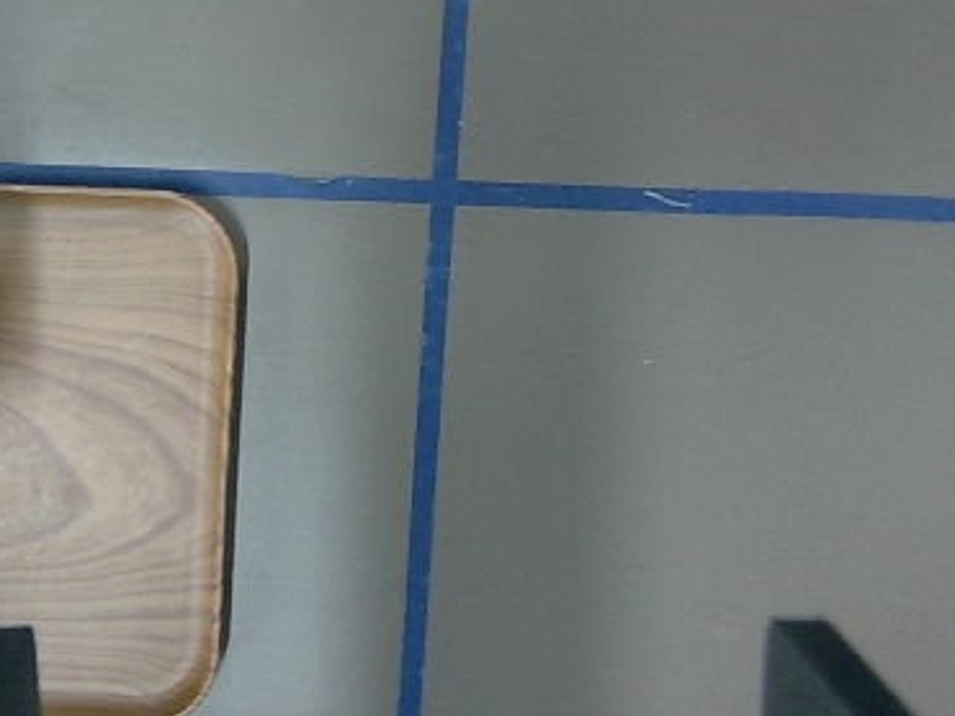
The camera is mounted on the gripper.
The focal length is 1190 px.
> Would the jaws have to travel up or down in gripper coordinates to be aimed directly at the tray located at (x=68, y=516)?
down
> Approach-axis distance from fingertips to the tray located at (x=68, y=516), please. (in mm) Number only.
328
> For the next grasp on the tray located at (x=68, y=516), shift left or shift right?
left
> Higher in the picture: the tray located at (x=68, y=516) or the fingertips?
the tray located at (x=68, y=516)
